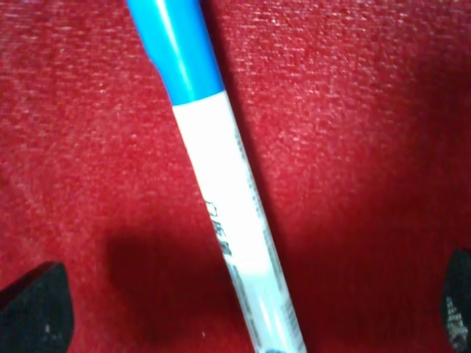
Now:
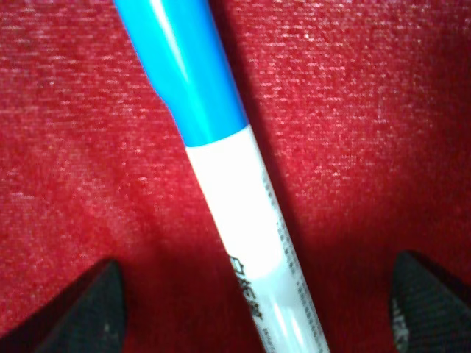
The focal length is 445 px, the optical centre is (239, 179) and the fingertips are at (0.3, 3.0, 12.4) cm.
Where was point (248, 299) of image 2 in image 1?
[220, 240]
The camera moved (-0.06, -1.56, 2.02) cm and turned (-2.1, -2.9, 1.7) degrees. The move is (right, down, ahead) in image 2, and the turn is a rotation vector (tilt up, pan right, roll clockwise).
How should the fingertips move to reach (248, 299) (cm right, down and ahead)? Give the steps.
Match in image 1: (220, 240)
Lens distortion: small
With the camera's turn undone = (220, 240) rotated by (2.1, 2.9, -1.7) degrees = (244, 224)
Parallax in y = 224 - 299 = -75 px
Pixels from centre = 224 - 179 = 45 px
Depth = (focal length * move down - pixels from centre * move ahead) / parallax = (445 * (-1.56) - 45 * 2.02) / (-75) = (-694.2 - 90.9) / (-75) = -785.1 / (-75) = 10.5 cm
Right of the camera = (x - centre x) * depth / focal length = (248 - 239) * 10.5 / 445 = 0.2 cm
Down from the camera = (y - centre y) * depth / focal length = (299 - 179) * 10.5 / 445 = 2.8 cm
From the fingertips = (right, down, depth) - fingertips = (0.2, 2.8, 10.5) - (0.3, 3.0, 12.4) = (-0.1, -0.2, -1.9) cm
Would the fingertips close on that exact spot? yes
